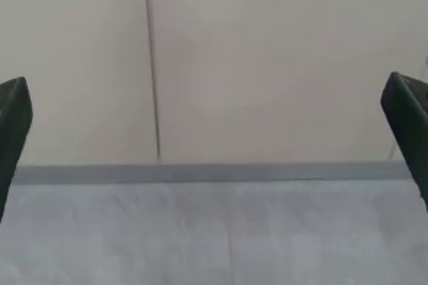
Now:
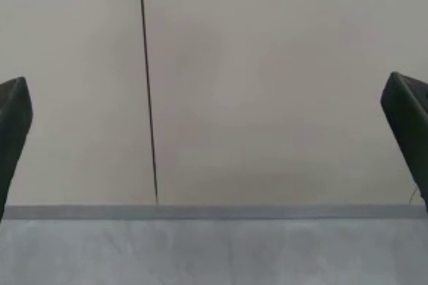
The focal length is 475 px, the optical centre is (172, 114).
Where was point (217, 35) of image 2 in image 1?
out of view
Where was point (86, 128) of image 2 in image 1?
[96, 90]
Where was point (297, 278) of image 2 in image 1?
[289, 231]
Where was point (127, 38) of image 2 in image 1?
[133, 3]
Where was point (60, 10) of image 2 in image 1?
out of view
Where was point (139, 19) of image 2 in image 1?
out of view
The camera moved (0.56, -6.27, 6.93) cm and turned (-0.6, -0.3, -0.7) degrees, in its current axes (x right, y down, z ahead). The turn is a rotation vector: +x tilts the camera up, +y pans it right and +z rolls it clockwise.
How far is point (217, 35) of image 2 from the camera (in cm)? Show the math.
In image 1: out of view, so can't triangulate
Depth ≈ 51.4 cm
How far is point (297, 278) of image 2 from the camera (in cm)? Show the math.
In image 1: (289, 231)
Lens distortion: small
Without the rotation = (289, 231) rotated by (0.6, 0.3, 0.7) degrees = (290, 227)
Disparity in y = 227 − 278 = -51 px
Pixels from centre = 227 − 114 = 113 px
Depth = (focal length × move down − pixels from centre × move ahead) / disparity = (475 × (-6.27) − 113 × 6.93) / (-51) = (-2978.25 − 783.09) / (-51) = -3761.34 / (-51) = 73.8 cm
